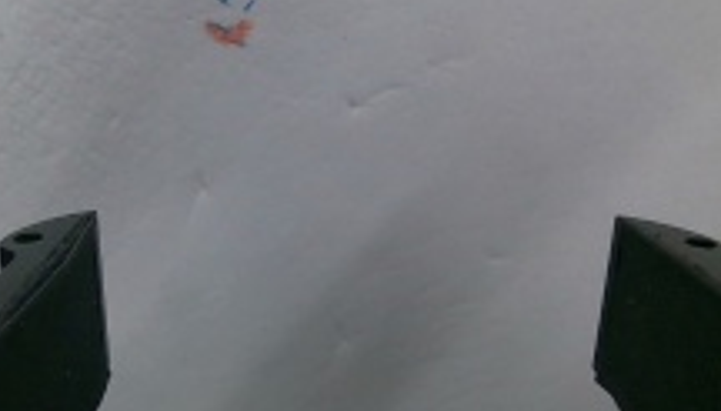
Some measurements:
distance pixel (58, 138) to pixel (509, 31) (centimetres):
9.4
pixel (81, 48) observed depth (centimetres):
14.3
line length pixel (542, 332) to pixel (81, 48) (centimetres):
11.2
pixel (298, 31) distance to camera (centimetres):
14.4
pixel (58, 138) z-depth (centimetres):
14.6
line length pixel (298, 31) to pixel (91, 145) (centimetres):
4.9
